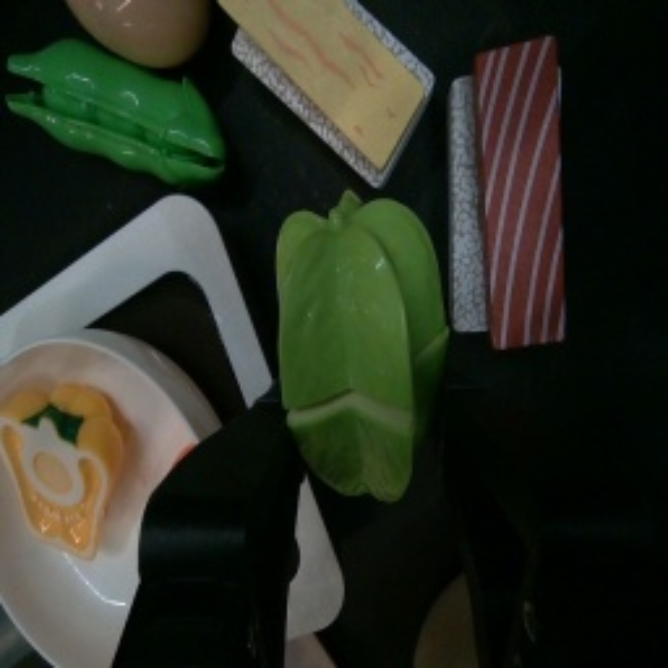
Prompt: How far does pixel 197,220 sit from pixel 24,225 in centimeters? No need to be exact.
Response: around 11 cm

Prompt: In three-dimensional space, how far apart are pixel 280,79 and pixel 353,170 in centimeters? No need to be exact.
Response: around 4 cm

Prompt: Estimate the camera's range to pixel 197,220. In centimeters, please. No need to be exact.
Response: around 15 cm

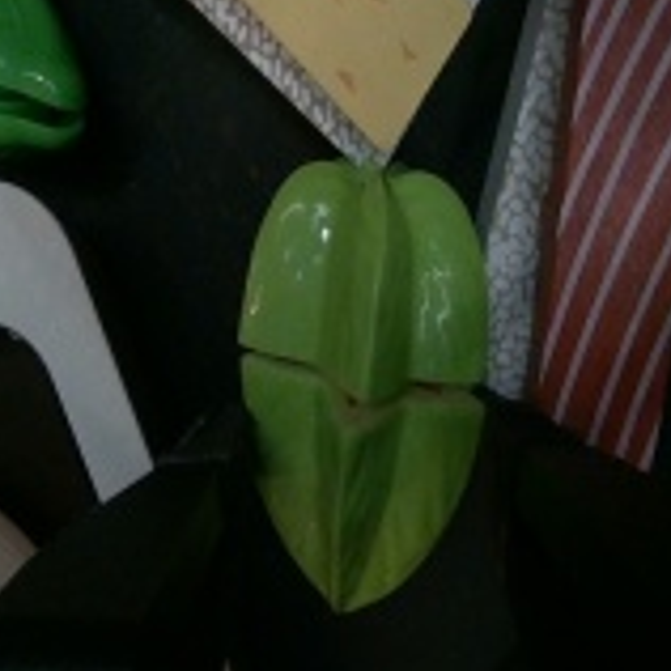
Prompt: How far does pixel 87,142 sit from pixel 133,549 in centimeters? No need to be exact.
Response: around 9 cm

Prompt: In three-dimensional space, how far apart are pixel 244,65 and pixel 575,231 in centimeters? No need to be exact.
Response: around 8 cm

Prompt: Estimate the camera's range to pixel 87,142. In centimeters, please. No need to be exact.
Response: around 15 cm

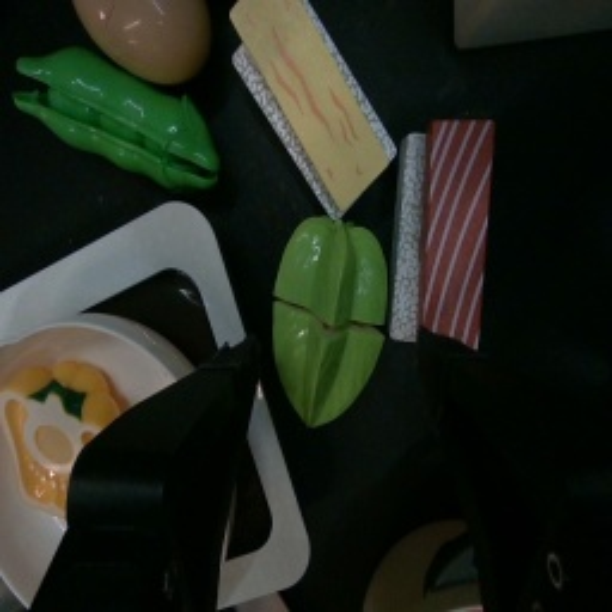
Prompt: How far does pixel 438,371 sit from pixel 252,505 in centimeters? No need to be exact.
Response: around 11 cm

Prompt: In three-dimensional space, how far apart are pixel 395,481 and pixel 280,551 in centimeters? No need to be exact.
Response: around 7 cm

Prompt: Estimate the camera's range to pixel 395,481. In centimeters, please. No need to be exact.
Response: around 20 cm

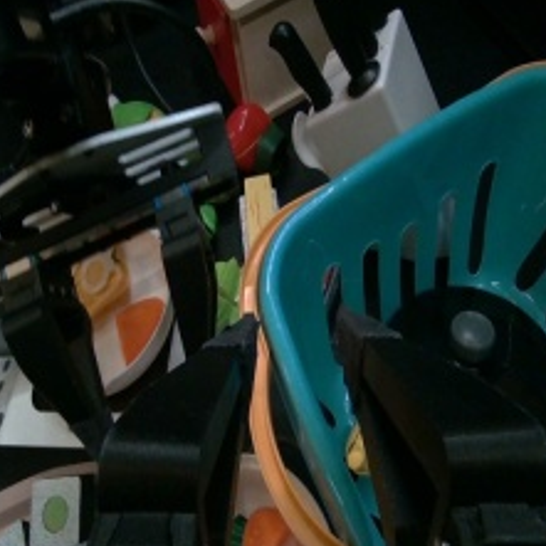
Prompt: How far does pixel 485,441 sit from pixel 119,455 in centimeters? No need to be exact.
Response: around 7 cm

Prompt: In three-dimensional space, how far apart are pixel 391,403 and pixel 539,502 in centimeters? No need to be exact.
Response: around 3 cm

Prompt: Estimate the camera's range to pixel 443,95. In centimeters, please. No need to be exact.
Response: around 44 cm

